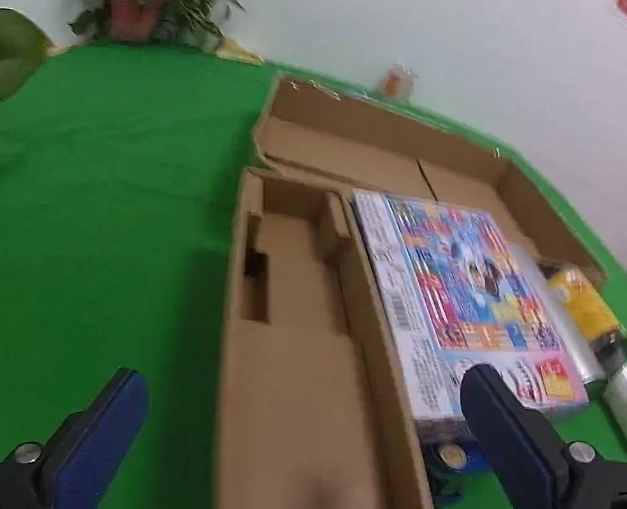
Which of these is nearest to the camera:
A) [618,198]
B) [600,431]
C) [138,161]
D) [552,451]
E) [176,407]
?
[552,451]

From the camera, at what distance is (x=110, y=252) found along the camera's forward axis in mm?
270

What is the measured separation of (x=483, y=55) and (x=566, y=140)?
0.508 metres

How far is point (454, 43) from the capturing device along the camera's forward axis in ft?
3.479

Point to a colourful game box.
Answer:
(461, 298)

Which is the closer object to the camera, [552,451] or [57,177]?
[552,451]

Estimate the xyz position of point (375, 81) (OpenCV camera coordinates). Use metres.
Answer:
(0.197, -0.537, 1.135)

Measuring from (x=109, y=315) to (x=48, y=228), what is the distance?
4.30 inches

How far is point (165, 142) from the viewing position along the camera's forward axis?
0.434 metres

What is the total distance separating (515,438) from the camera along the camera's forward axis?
3.03 inches

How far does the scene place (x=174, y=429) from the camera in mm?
190

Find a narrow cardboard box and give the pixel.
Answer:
[302, 387]

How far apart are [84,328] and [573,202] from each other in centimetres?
176.9

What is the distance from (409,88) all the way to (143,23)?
80.0cm

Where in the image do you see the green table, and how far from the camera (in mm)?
(79,209), 296 mm

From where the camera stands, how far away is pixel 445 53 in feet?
3.539

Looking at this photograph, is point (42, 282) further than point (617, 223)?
No

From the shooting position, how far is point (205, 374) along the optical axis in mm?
222

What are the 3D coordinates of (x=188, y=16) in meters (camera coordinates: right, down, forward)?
(-0.320, -0.618, 0.852)

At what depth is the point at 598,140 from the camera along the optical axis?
1250mm
